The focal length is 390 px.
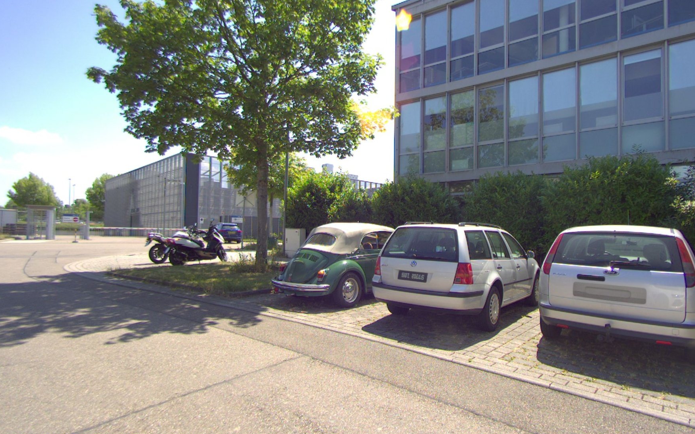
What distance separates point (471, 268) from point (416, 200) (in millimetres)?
7516

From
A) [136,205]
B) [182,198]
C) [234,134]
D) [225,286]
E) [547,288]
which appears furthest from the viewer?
[136,205]

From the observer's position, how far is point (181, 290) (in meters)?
8.02

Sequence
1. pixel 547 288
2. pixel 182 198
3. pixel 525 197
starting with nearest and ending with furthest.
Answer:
pixel 547 288
pixel 525 197
pixel 182 198

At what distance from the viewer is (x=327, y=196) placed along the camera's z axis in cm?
1545

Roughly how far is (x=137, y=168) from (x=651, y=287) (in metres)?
60.6

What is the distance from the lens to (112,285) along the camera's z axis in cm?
863

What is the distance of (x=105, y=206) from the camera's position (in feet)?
218

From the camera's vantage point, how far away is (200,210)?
4478 centimetres

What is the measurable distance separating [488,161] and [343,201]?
19.5 ft

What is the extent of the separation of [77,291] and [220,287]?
283 centimetres

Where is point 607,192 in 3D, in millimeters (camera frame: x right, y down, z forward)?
(6137, -559, 8966)

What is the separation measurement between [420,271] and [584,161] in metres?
8.21

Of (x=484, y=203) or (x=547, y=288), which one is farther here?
(x=484, y=203)

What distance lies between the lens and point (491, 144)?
1505 centimetres

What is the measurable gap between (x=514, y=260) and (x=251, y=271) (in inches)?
252

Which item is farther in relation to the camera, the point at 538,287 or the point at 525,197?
the point at 525,197

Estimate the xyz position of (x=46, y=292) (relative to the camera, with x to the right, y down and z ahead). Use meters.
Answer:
(-5.72, 1.38, 7.68)

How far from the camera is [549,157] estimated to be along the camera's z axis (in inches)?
538

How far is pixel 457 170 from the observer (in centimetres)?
1556

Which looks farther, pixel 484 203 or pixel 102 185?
pixel 102 185

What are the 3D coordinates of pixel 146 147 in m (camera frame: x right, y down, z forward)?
(-5.59, -1.85, 11.19)

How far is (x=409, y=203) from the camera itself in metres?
12.4
